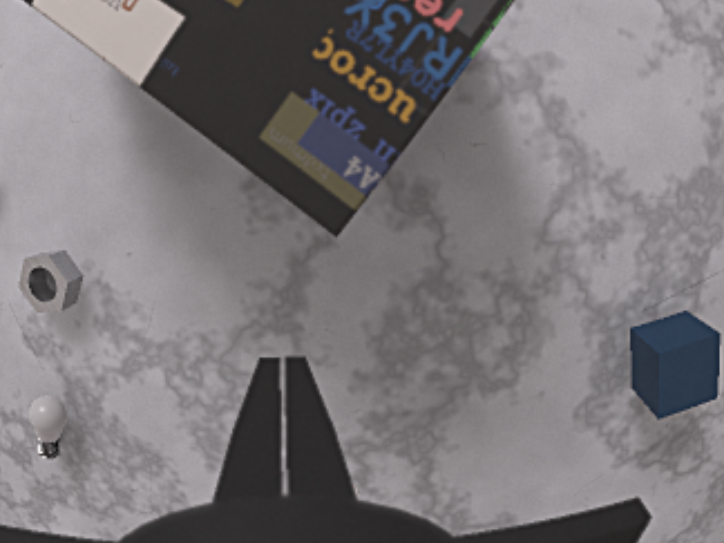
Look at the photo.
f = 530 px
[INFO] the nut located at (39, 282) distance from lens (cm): 21.4
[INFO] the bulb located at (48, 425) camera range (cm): 21.8
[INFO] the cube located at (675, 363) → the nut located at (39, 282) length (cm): 27.4
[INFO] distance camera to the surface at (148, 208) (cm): 20.8
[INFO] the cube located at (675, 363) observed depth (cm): 18.2
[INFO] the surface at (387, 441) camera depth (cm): 22.7
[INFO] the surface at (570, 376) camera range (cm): 21.6
